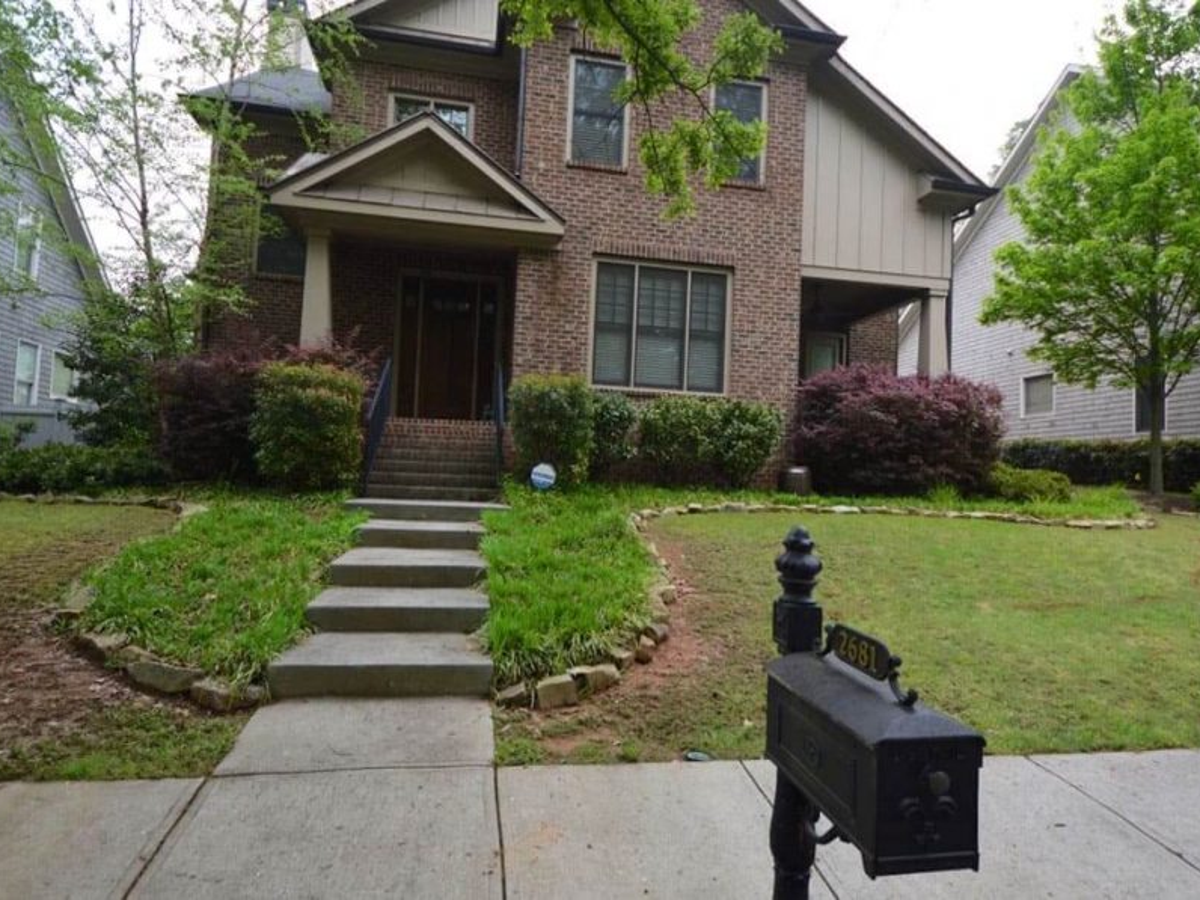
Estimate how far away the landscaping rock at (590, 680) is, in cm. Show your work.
Edges: (575, 686), (619, 670)
Actual span ≈ 24.8 cm
Apparent span = √((619 - 575)² + (686 - 670)²) = 47 px
Focal length ≈ 740 px
Depth = focal length · actual span / apparent span = 740 · 24.8 / 47 = 390.5 cm
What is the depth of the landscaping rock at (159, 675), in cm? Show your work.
Edges: (124, 664), (197, 681)
Actual span ≈ 38.4 cm
Apparent span = √((197 - 124)² + (681 - 664)²) = 75 px
Depth = focal length · actual span / apparent span = 740 · 38.4 / 75 = 378.9 cm
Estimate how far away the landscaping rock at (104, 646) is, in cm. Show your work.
Edges: (74, 642), (127, 645)
Actual span ≈ 29.8 cm
Apparent span = √((127 - 74)² + (645 - 642)²) = 53 px
Depth = focal length · actual span / apparent span = 740 · 29.8 / 53 = 416.1 cm
